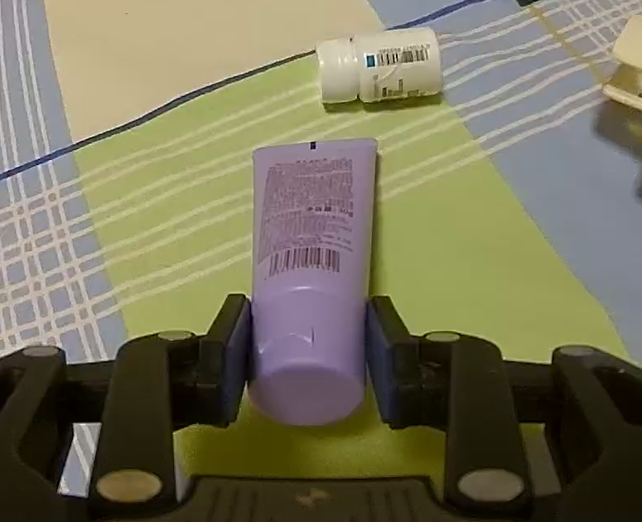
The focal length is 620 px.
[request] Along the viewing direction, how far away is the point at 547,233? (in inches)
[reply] 8.5 in
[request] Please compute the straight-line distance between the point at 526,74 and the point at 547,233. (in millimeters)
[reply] 75 mm
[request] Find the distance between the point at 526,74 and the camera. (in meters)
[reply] 0.246 m
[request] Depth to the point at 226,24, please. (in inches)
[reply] 10.2 in
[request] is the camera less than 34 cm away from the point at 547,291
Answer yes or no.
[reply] Yes
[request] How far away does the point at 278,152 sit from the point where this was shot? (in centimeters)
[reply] 20.7 cm
